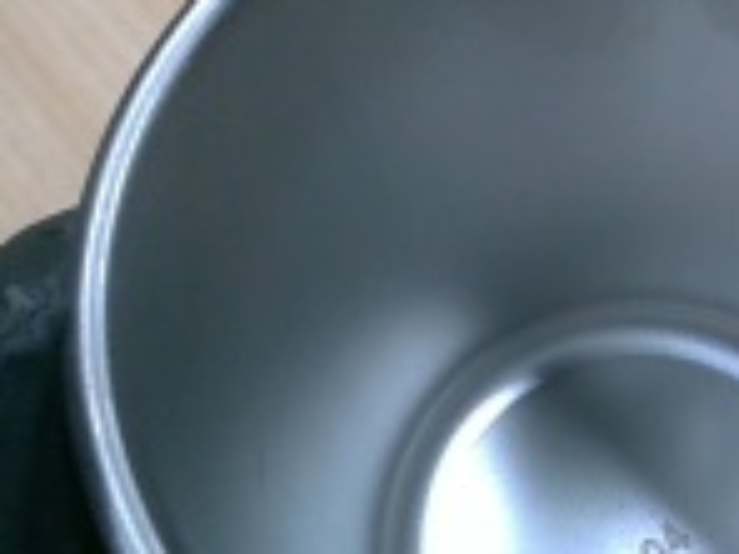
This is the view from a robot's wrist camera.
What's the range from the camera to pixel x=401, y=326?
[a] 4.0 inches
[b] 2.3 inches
a

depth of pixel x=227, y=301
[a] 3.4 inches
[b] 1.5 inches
a

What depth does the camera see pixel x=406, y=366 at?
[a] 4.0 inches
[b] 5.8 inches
a

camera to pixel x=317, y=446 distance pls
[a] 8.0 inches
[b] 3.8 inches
b

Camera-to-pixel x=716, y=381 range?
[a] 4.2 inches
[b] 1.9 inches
a

